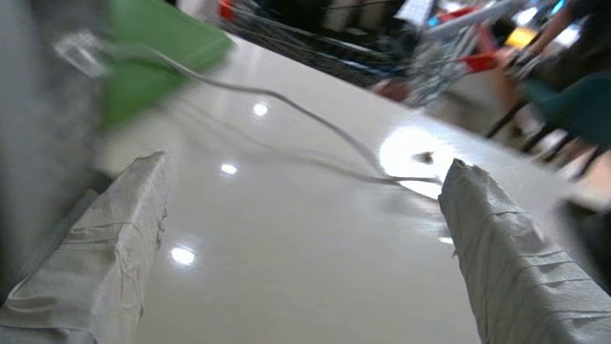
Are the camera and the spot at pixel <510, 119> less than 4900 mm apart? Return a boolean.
True
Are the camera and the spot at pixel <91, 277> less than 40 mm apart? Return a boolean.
False
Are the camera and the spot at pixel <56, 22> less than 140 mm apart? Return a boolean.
False
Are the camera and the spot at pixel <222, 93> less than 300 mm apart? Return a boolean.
False
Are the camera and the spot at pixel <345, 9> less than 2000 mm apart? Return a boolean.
True
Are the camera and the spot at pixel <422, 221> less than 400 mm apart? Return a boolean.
False
